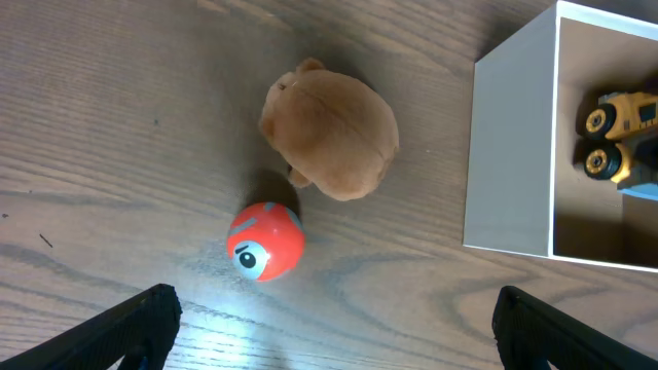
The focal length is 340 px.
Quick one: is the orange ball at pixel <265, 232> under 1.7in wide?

no

